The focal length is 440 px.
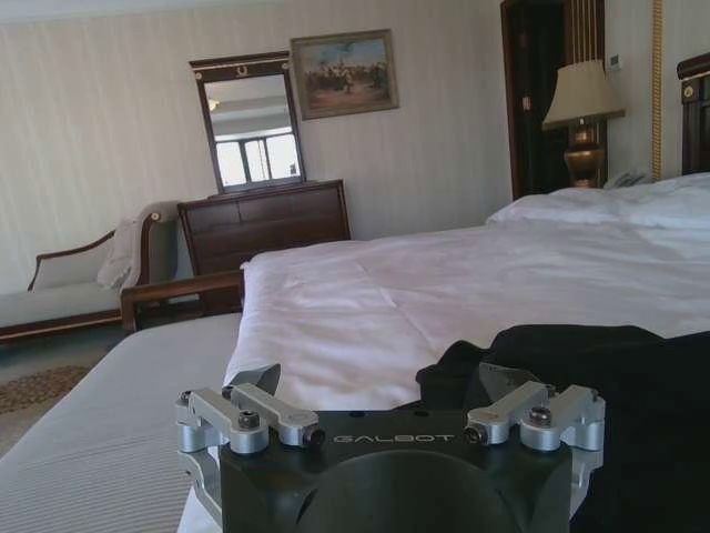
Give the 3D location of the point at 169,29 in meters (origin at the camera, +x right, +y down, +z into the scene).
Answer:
(-1.396, -1.809, 3.226)

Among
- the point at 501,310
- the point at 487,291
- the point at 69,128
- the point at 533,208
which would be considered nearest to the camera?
the point at 501,310

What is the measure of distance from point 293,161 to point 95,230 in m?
1.62

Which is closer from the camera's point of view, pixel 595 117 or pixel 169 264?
pixel 595 117

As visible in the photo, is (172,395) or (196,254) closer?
(172,395)

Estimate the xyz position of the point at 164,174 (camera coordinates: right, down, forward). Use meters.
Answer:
(-1.498, -0.763, 3.397)

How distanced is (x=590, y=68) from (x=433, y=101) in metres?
1.45

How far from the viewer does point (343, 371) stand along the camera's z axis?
58.5 centimetres

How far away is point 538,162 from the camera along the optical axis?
12.105 feet

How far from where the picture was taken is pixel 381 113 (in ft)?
11.83

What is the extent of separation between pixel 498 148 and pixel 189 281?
3.09 m

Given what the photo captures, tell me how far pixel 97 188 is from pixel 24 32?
44.61 inches

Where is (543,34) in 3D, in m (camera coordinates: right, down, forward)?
(1.477, -1.890, 3.451)

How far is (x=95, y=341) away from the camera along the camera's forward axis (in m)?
3.06

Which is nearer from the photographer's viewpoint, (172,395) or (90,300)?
(172,395)

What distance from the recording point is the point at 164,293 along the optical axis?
1644 mm

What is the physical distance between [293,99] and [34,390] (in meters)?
2.60

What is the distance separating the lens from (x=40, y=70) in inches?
123.11

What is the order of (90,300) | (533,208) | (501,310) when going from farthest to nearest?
(90,300)
(533,208)
(501,310)

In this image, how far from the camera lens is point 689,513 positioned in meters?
0.28

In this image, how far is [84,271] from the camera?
10.713 ft

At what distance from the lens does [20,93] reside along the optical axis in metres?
3.13

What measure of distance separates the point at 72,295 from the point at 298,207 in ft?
5.29
